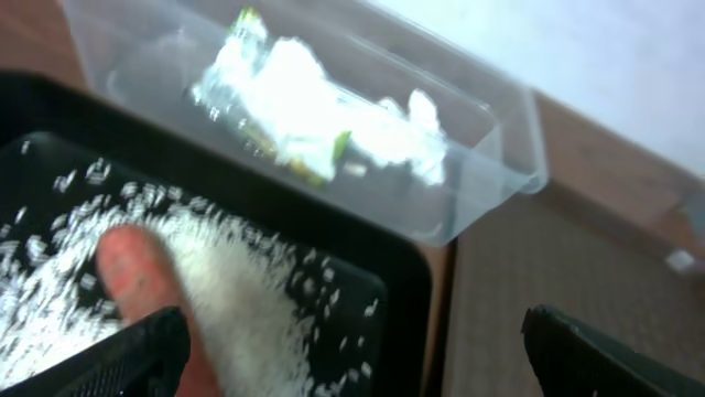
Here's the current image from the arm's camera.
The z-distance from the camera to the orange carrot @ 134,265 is 170 mm.
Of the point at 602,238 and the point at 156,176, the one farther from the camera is the point at 602,238.
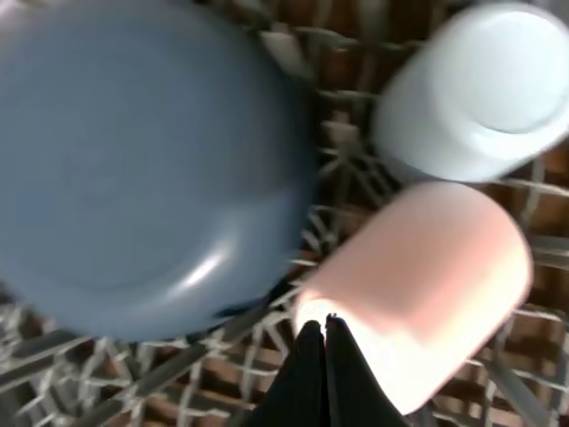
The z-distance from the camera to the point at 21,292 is 207 mm.
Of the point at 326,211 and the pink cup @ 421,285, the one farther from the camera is the point at 326,211.
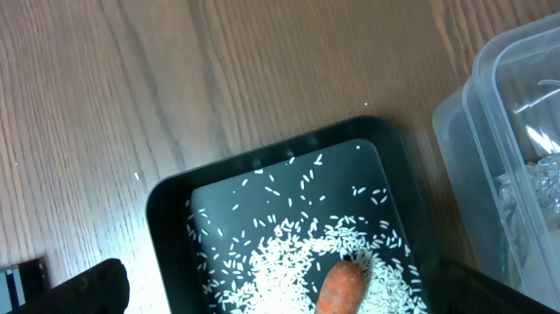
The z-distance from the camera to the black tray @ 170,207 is 251 mm.
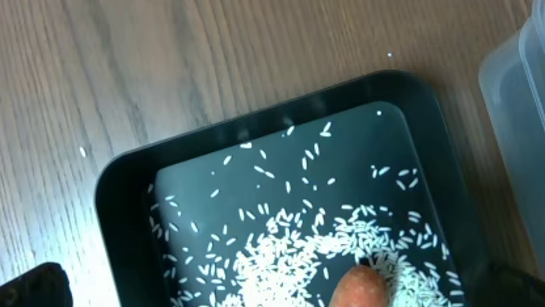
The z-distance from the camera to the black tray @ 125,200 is 251 mm.
